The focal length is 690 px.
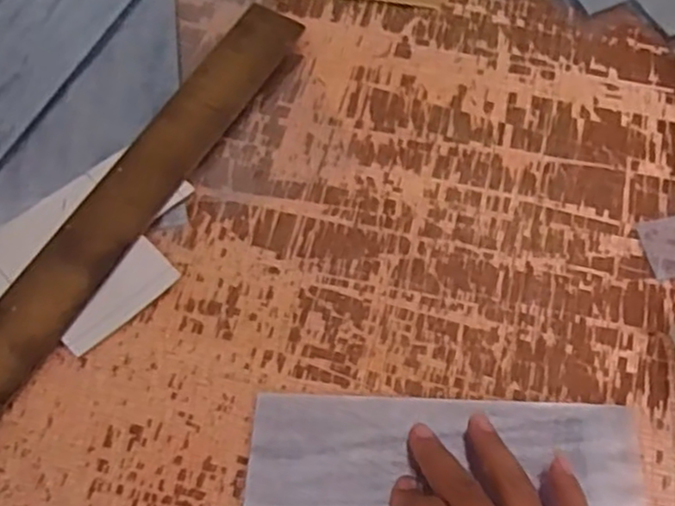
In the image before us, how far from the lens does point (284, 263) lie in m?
0.451

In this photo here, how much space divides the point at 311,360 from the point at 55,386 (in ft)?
0.495

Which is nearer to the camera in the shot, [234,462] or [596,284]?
[234,462]

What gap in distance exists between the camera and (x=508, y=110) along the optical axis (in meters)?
0.512

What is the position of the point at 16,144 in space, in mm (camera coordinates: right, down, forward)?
(-215, -71, 493)

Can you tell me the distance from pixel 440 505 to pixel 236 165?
10.79 inches

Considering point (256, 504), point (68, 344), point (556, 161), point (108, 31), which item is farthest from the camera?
point (108, 31)

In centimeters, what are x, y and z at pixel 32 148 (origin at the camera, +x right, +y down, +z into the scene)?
(-20.5, -6.8, 49.2)

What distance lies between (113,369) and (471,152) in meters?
0.280

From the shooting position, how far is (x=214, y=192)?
18.82 inches

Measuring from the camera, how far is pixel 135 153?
48.4 cm

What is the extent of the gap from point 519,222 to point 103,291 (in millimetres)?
273

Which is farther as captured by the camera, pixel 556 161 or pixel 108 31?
pixel 108 31

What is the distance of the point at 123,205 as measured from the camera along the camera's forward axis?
0.462m

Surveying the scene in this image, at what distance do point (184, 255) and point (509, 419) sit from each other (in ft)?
0.755

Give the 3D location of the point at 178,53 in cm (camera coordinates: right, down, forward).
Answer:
(-11.7, -14.7, 54.0)

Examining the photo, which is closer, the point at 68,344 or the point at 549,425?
the point at 549,425

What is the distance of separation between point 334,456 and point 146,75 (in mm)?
312

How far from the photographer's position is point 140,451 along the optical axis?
0.393m

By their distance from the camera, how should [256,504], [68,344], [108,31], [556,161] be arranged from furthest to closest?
[108,31] > [556,161] > [68,344] > [256,504]

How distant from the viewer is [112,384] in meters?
0.412

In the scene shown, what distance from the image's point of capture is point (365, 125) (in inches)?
19.98

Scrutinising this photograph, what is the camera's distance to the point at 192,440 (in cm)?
39.4
